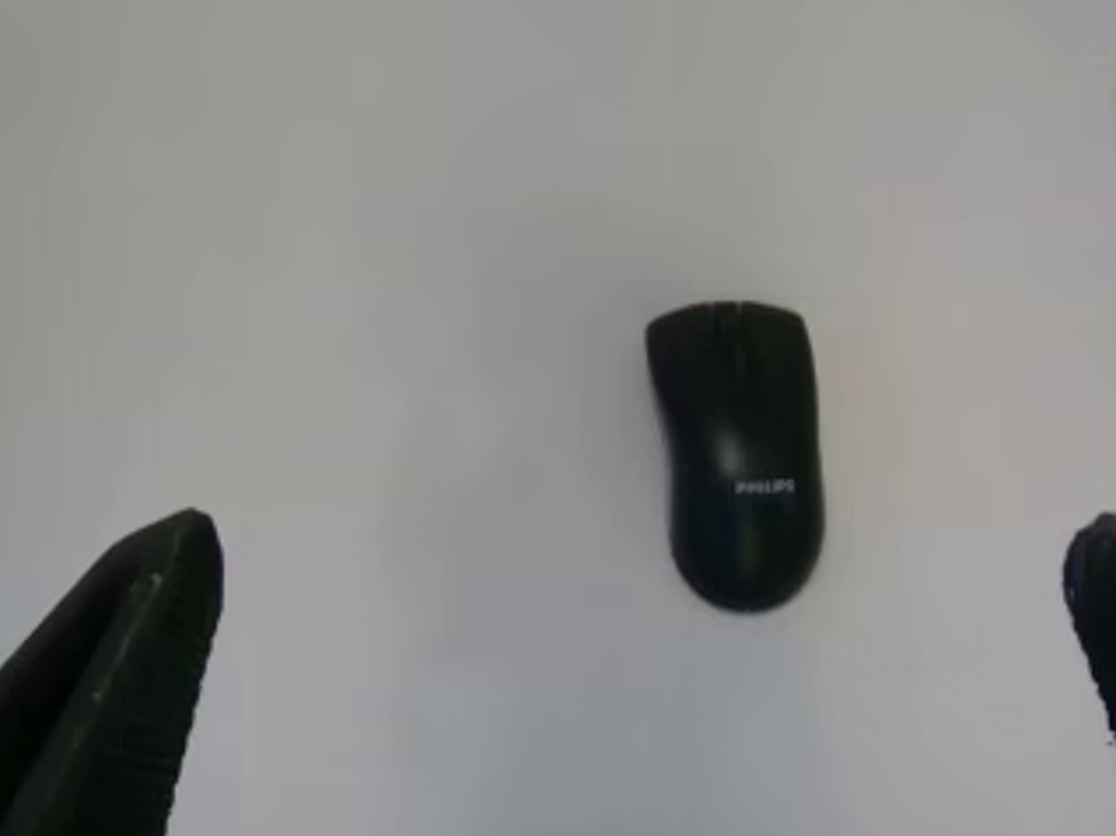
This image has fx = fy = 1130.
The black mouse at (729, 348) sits 0.392 m from the camera.
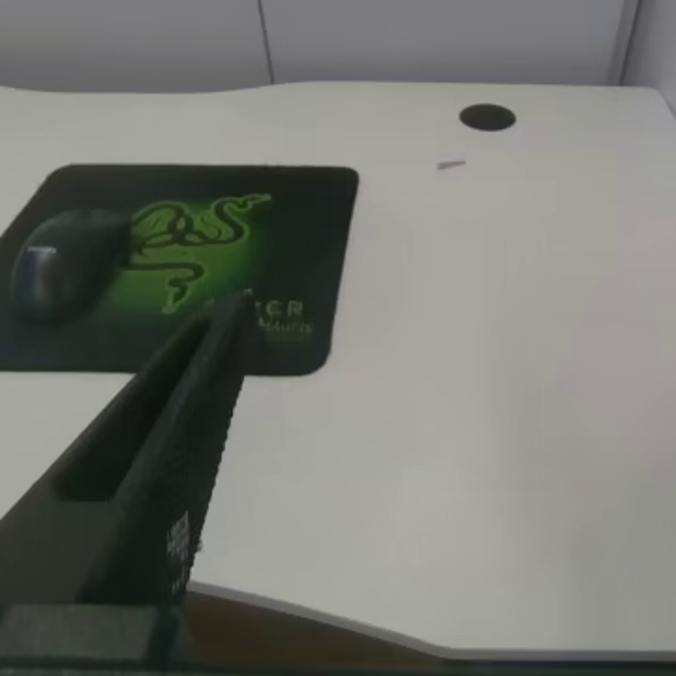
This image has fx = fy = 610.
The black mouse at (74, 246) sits 0.427 m from the camera.
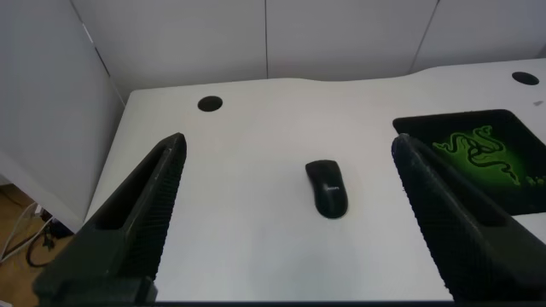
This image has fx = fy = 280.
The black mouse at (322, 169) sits 0.477 m from the camera.
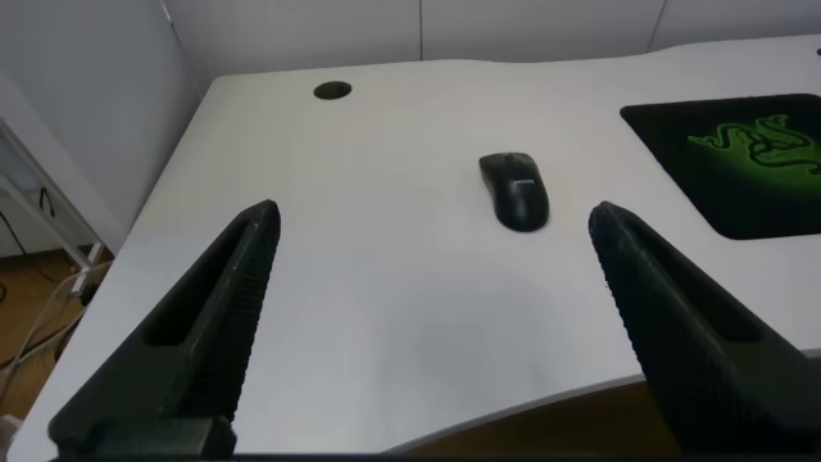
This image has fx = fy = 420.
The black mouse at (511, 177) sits 0.420 m from the camera.
